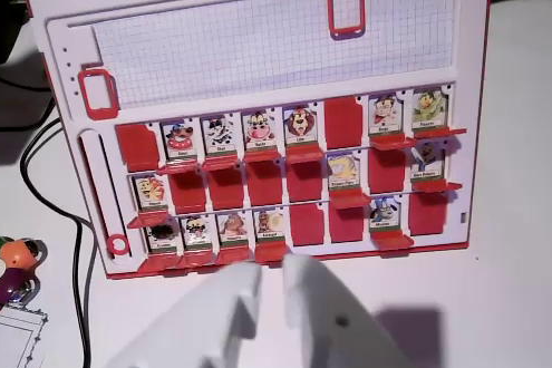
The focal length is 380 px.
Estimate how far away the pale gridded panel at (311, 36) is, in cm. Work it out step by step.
Actual span ≈ 24.3 cm
Edge pixels: (105, 64), (453, 17)
Apparent span = √((453 − 105)² + (64 − 17)²) = 351 px
Distance = focal length × actual span / apparent span = 380 × 24.3 / 351 = 26.3 cm
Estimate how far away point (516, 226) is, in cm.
32.5
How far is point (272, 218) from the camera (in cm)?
32.3
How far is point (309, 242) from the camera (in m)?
0.32
